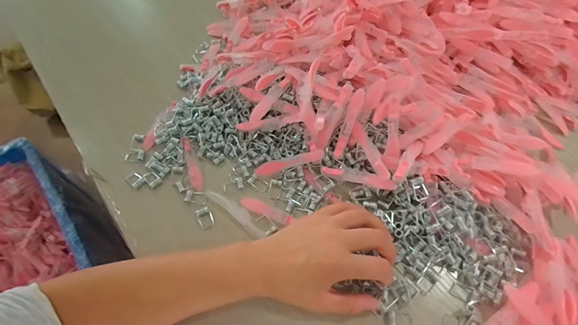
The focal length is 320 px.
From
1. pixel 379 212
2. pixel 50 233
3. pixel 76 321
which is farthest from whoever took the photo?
pixel 50 233

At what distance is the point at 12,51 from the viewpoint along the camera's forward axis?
1332 mm

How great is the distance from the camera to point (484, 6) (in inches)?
16.95

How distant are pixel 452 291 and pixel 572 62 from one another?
31.8 centimetres

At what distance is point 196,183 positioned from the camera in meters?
0.38

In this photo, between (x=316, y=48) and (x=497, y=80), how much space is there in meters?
0.23

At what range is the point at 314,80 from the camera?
0.38 meters

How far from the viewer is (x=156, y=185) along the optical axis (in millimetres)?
384

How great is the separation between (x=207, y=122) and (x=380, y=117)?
8.36 inches

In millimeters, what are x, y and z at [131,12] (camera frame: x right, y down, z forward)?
(-333, -316, 681)

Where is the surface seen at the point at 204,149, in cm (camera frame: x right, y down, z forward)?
(-10.5, -1.6, 40.1)

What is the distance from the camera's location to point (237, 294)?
0.947ft

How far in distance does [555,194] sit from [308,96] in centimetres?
26.6

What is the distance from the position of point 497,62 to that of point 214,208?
0.41m

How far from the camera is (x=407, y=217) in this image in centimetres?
33.2

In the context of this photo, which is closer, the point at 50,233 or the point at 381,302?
the point at 381,302

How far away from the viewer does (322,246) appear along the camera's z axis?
276 millimetres

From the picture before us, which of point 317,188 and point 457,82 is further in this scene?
point 457,82

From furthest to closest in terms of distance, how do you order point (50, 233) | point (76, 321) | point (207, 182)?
point (50, 233) → point (207, 182) → point (76, 321)

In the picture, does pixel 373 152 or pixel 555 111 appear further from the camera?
pixel 555 111

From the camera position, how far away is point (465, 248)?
31.7 centimetres

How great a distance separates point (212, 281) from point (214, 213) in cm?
9.2

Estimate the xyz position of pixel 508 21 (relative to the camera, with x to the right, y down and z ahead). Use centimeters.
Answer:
(28.1, -18.1, 41.5)
